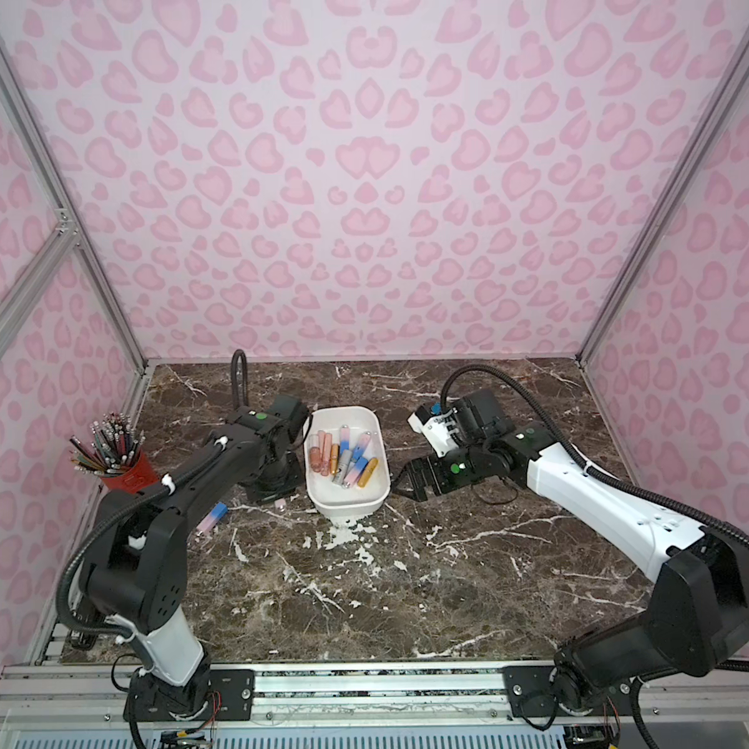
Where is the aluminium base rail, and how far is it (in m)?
(31, 705), 0.748 m
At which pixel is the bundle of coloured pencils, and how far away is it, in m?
(115, 444), 0.886 m
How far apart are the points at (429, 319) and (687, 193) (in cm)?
56.1
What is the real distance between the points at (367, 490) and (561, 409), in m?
0.528
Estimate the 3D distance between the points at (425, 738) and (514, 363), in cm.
86.5
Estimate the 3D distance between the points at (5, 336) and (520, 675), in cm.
99.9
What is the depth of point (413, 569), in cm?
88.2
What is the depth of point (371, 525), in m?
0.945
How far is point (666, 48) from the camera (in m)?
0.760
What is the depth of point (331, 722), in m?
0.729
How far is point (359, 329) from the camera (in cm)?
121.4
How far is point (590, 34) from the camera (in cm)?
75.1
